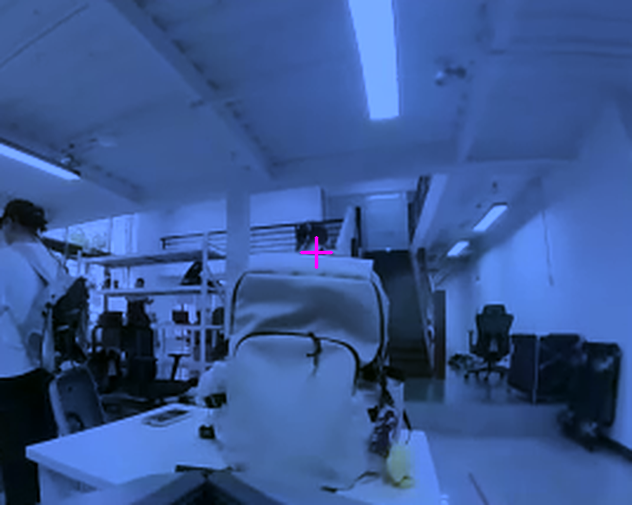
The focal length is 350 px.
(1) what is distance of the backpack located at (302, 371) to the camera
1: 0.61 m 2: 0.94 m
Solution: 1
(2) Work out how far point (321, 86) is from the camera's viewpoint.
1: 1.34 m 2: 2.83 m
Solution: 2
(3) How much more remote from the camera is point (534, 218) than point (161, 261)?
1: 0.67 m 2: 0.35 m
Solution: 1
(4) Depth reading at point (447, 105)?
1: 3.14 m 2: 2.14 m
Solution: 1
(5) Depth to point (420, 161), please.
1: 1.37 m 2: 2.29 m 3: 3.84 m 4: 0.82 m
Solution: 3
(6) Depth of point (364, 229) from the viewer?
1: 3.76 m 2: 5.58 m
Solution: 2
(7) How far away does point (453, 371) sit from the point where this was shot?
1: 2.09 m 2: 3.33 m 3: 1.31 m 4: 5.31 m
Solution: 4
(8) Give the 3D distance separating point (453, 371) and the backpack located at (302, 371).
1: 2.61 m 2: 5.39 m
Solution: 2
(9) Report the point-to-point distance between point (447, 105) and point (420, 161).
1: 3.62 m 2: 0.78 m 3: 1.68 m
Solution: 2
